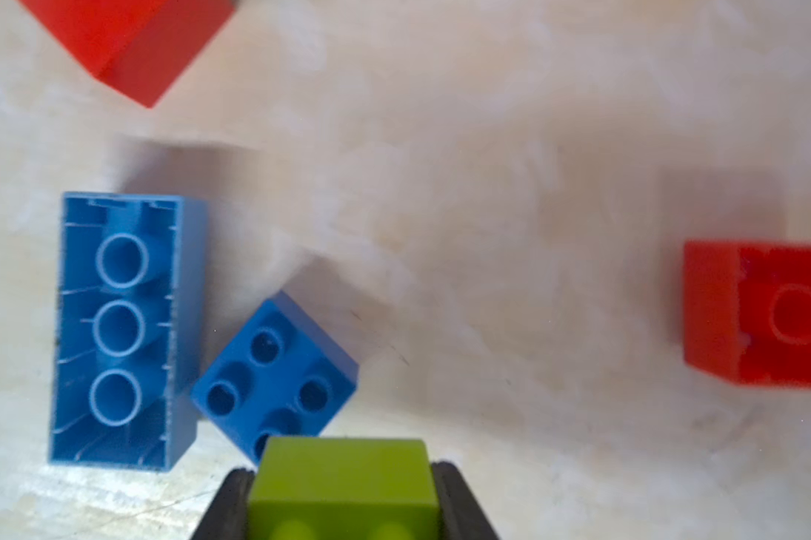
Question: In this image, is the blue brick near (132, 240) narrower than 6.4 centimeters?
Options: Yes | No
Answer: Yes

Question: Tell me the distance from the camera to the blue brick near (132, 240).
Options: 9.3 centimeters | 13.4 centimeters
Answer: 13.4 centimeters

